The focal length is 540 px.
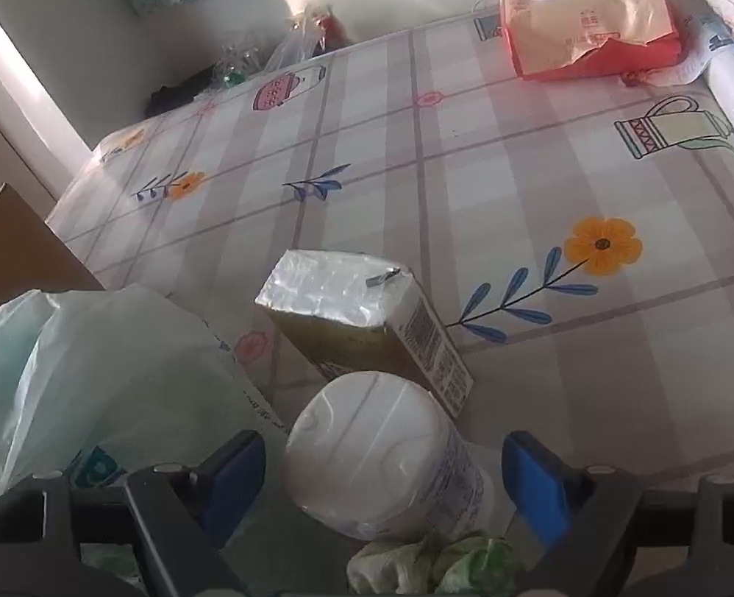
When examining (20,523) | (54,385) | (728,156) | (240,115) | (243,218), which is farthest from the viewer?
(240,115)

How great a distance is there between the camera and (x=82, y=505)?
0.076 metres

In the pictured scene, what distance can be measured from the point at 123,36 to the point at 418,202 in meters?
1.950

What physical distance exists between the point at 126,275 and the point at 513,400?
12.19 inches

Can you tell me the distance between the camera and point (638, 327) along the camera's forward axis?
208 millimetres

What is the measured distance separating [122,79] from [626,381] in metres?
2.018

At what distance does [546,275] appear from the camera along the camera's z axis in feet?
0.804

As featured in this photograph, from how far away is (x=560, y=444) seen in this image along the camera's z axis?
0.623 ft

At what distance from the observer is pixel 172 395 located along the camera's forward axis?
0.193 meters

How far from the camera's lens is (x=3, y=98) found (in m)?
1.442

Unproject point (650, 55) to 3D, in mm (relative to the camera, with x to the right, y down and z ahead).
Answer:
(185, -161, 301)

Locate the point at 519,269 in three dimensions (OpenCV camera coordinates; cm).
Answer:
(7.2, -1.4, 25.3)

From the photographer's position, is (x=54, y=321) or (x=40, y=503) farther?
(x=54, y=321)

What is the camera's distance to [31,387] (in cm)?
16.6

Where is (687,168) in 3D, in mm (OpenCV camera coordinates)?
(171, -71, 252)

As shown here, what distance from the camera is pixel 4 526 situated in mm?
68

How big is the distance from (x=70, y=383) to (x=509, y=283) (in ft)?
0.632

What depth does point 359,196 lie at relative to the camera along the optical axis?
341 mm

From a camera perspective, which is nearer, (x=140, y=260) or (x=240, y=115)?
(x=140, y=260)

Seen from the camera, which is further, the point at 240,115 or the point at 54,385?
the point at 240,115

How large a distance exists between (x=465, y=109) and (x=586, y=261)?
6.92 inches

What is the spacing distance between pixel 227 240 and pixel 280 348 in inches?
4.59

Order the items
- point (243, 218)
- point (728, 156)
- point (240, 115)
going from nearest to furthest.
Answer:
1. point (728, 156)
2. point (243, 218)
3. point (240, 115)
